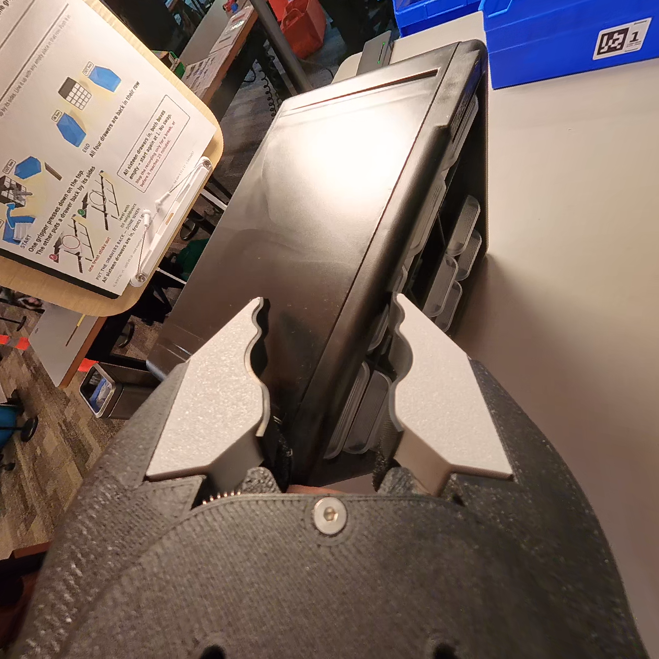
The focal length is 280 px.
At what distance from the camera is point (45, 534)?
209.2cm

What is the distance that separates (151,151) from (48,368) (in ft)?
5.187

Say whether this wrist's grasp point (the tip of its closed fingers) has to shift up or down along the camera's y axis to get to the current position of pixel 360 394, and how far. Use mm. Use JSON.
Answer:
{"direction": "down", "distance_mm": 56}

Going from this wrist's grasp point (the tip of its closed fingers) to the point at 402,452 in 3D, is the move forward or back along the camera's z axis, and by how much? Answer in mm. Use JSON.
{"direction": "back", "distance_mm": 81}

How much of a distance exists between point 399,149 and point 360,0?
8.481 feet

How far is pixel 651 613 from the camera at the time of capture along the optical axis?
0.627ft

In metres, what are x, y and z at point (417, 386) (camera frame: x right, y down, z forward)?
(0.026, 0.017, 0.082)

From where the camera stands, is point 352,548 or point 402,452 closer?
point 352,548

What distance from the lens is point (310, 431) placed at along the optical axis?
0.126 m

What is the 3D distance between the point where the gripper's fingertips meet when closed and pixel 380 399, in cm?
8.2

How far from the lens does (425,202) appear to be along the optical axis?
0.149 m

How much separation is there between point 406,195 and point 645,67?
0.425 m

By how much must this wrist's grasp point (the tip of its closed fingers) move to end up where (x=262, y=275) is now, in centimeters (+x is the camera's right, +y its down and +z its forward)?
(-4.2, -1.8, 2.2)

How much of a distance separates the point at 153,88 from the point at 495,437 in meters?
0.519

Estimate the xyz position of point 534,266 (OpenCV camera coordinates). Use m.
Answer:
(0.222, -0.068, 0.300)

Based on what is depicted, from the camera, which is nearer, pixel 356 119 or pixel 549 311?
pixel 356 119

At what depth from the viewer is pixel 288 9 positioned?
2.486 meters

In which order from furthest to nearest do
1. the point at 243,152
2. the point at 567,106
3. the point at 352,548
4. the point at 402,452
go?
the point at 243,152, the point at 567,106, the point at 402,452, the point at 352,548

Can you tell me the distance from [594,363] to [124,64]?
1.991ft

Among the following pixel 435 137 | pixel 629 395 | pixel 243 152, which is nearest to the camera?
pixel 435 137

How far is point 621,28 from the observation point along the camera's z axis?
0.298m

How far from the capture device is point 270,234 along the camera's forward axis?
7.27 inches

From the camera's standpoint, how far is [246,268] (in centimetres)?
18.5

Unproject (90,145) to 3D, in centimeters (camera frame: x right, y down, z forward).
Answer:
(-28.7, -22.1, 33.2)

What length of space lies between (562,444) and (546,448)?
0.244 meters

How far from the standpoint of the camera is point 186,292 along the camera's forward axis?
0.211 m

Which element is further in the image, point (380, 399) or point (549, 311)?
point (549, 311)
